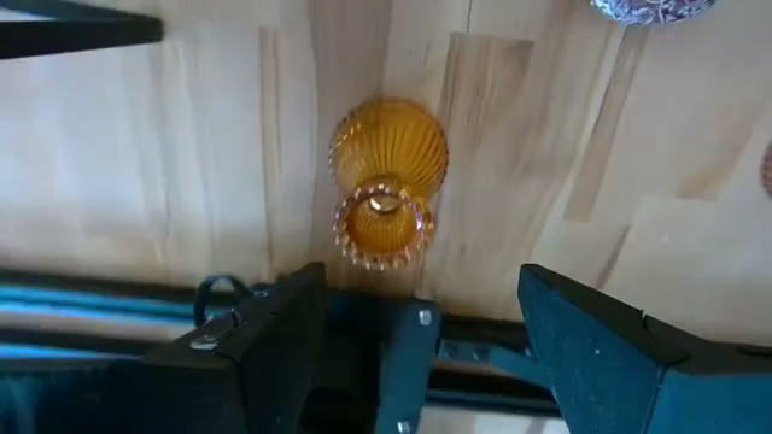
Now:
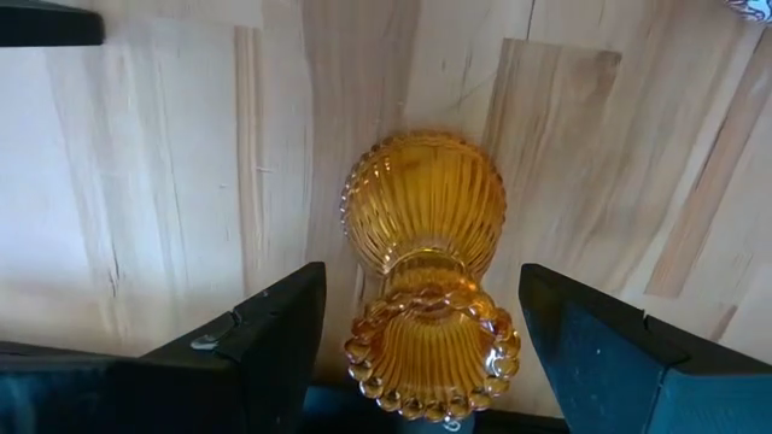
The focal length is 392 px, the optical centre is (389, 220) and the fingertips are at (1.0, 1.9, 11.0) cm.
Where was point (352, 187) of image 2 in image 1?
[336, 141]
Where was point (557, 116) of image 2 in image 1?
[492, 87]
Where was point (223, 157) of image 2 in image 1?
[251, 124]
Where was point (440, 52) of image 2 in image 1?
[407, 42]
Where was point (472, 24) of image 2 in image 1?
[429, 22]
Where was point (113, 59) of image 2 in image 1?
[170, 52]
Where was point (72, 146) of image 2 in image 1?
[137, 118]
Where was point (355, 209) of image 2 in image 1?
[338, 156]
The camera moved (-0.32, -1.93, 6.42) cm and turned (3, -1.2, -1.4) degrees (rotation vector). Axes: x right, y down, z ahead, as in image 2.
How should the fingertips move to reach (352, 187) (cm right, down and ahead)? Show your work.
Match in image 1: (336, 141)
Lens distortion: small
Corrected for the turn = (336, 141) rotated by (-3, 1.2, 1.4) degrees = (346, 161)
Disparity in y = 161 - 187 = -26 px
Pixels from centre = 161 - 220 = -59 px
Depth = (focal length × move down - pixels from centre × move ahead) / disparity = (392 × (-1.93) - (-59) × 6.42) / (-26) = (-756.56 - (-378.78)) / (-26) = -377.78 / (-26) = 14.5 cm
Right of the camera = (x - centre x) × depth / focal length = (352 - 389) × 14.5 / 392 = -1.4 cm
Down from the camera = (y - centre y) × depth / focal length = (187 - 220) × 14.5 / 392 = -1.2 cm
Offset = (right, down, depth) - fingertips = (-1.4, -1.2, 14.5) - (1.0, 1.9, 11.0) = (-2.4, -3.1, 3.5) cm
Is that point where the fingertips would close? no
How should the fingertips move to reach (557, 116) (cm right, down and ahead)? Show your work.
Match in image 1: (492, 87)
Lens distortion: small
Corrected for the turn = (492, 87) rotated by (-3, 1.2, 1.4) degrees = (502, 111)
Disparity in x = 502 - 557 = -55 px
Pixels from centre = 502 - 389 = 113 px
Depth = (focal length × move right - pixels from centre × move ahead) / disparity = (392 × (-0.32) - 113 × 6.42) / (-55) = (-125.44 - 725.46) / (-55) = -850.9 / (-55) = 15.5 cm
Right of the camera = (x - centre x) × depth / focal length = (557 - 389) × 15.5 / 392 = 6.6 cm
Down from the camera = (y - centre y) × depth / focal length = (116 - 220) × 15.5 / 392 = -4.1 cm
Offset = (right, down, depth) - fingertips = (6.6, -4.1, 15.5) - (1.0, 1.9, 11.0) = (5.6, -6.0, 4.5) cm
Is that point where the fingertips would close? no
